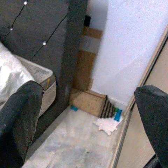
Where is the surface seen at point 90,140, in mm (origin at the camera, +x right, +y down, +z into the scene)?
(43, 393, 992)

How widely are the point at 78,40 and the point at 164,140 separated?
0.859 m

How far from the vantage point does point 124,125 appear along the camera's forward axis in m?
1.055

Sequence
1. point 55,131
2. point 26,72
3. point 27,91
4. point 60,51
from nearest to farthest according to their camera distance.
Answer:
1. point 27,91
2. point 26,72
3. point 60,51
4. point 55,131

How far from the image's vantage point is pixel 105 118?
3.877 feet

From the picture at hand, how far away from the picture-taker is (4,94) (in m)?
0.561

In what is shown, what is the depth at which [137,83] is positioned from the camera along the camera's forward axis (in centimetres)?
114.3

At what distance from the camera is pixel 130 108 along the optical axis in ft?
3.955

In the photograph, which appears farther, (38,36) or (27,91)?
(38,36)

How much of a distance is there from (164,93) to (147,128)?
25 mm

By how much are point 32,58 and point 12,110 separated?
0.911 meters

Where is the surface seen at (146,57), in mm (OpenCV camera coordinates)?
(441, -185, 1034)

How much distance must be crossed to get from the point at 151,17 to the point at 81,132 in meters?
0.898

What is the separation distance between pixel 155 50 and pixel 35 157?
1020mm

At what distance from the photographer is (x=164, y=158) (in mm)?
74

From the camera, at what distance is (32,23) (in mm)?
785

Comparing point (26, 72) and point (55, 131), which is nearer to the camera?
point (26, 72)

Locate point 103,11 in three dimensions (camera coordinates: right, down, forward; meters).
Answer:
(0.134, -0.515, 1.015)

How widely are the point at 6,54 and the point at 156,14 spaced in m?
0.903

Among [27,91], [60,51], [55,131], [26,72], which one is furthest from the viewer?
[55,131]

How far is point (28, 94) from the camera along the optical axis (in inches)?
2.97

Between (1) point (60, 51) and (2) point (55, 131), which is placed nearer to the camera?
(1) point (60, 51)

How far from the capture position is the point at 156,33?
947 millimetres
